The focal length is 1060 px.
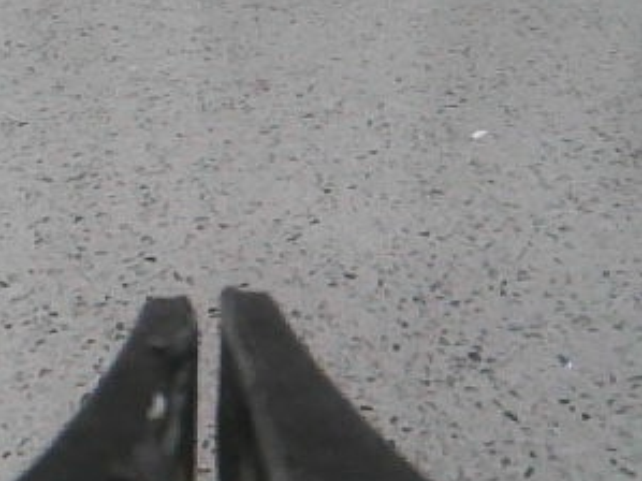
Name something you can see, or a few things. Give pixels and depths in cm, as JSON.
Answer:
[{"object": "tabletop", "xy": [54, 56], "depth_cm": 33.5}]

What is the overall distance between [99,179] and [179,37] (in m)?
0.10

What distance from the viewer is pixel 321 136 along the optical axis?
30.2cm

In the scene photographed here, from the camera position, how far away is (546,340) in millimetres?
236

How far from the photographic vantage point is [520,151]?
302 mm

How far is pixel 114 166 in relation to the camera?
0.923 ft

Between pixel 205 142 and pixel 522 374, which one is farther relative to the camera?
pixel 205 142

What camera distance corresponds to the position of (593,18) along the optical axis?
0.39m

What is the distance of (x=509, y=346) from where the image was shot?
23.3 cm

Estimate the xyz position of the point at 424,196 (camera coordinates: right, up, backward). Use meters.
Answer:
(0.027, 0.012, -0.279)

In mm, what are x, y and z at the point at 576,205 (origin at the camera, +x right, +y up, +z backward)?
(65, 10, -281)

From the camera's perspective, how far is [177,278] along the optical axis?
243mm

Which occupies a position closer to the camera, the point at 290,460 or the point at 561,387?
the point at 290,460

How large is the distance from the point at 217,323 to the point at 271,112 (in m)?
0.21

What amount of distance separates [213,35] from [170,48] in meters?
0.02

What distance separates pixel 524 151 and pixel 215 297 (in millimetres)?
109

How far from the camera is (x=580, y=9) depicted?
0.39 m

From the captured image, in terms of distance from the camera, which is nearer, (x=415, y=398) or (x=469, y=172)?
(x=415, y=398)
